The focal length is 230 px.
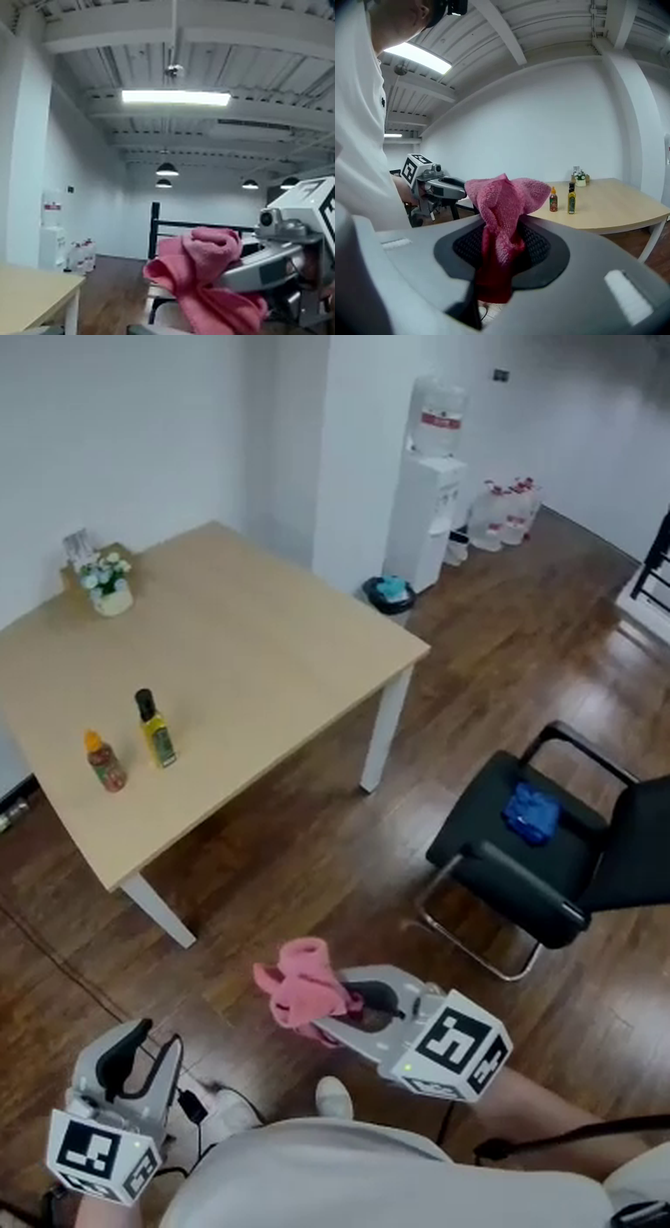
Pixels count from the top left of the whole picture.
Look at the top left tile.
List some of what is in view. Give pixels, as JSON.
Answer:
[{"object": "pink cloth", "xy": [204, 278]}]

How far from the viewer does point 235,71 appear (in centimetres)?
299.5

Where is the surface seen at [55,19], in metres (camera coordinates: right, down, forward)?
(-0.930, -1.457, 1.840)

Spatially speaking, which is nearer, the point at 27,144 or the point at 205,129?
the point at 27,144

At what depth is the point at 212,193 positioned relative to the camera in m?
5.31

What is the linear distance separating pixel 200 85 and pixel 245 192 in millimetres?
2980

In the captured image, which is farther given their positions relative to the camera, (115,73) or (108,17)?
(115,73)

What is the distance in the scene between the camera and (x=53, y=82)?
240.3 centimetres

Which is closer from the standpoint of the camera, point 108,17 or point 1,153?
point 1,153

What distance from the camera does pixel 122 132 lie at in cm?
479.0

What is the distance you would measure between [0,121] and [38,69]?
0.63 meters

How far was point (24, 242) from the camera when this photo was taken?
1.50 metres

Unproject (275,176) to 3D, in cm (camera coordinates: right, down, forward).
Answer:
(251.9, 13.8, 551.6)

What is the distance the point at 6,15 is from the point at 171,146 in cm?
369.7

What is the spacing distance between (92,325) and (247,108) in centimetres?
358.5

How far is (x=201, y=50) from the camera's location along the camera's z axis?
263.1 cm

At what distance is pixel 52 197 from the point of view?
224.5cm

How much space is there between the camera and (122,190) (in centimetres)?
510.2
